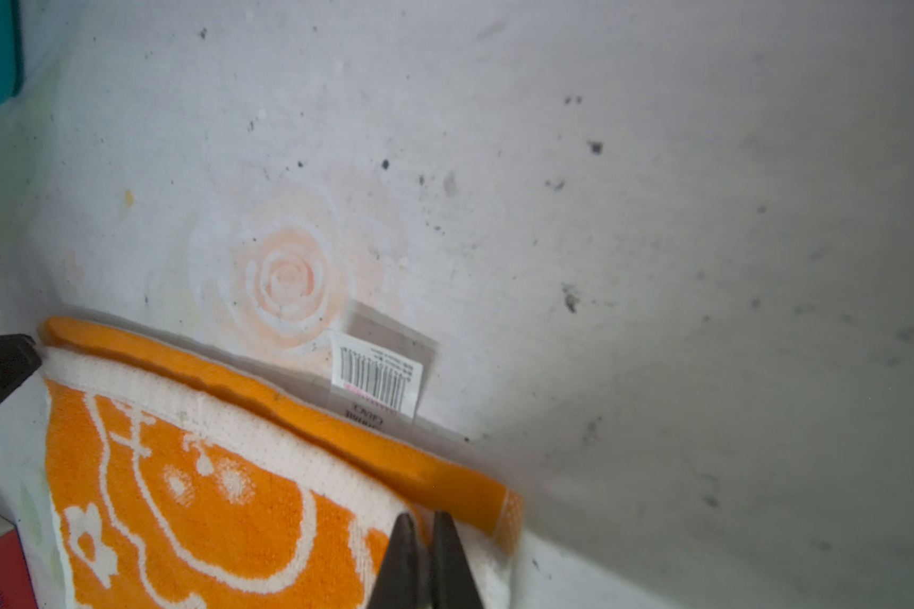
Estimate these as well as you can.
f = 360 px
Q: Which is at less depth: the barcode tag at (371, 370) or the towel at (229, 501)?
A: Looks like the barcode tag.
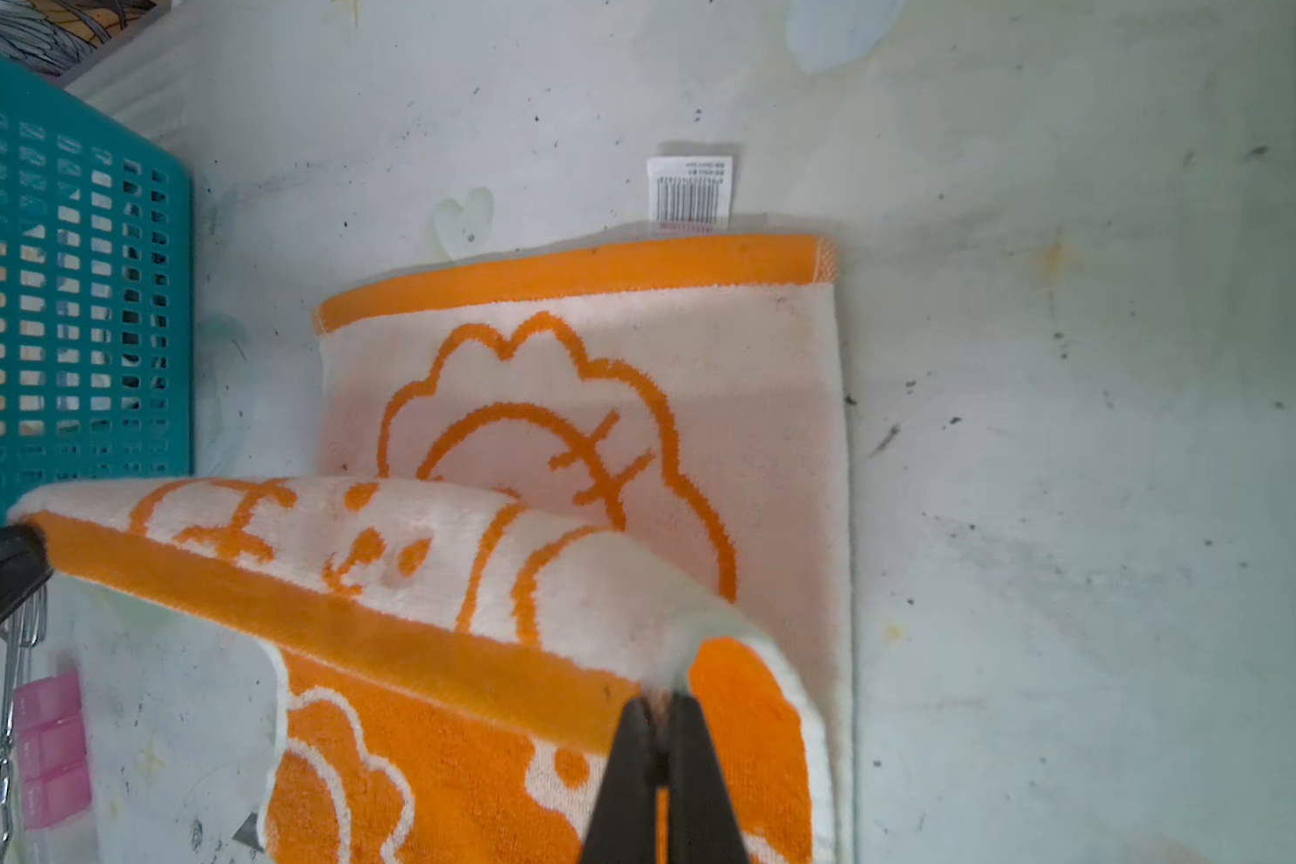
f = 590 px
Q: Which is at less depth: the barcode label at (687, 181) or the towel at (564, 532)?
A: Looks like the towel.
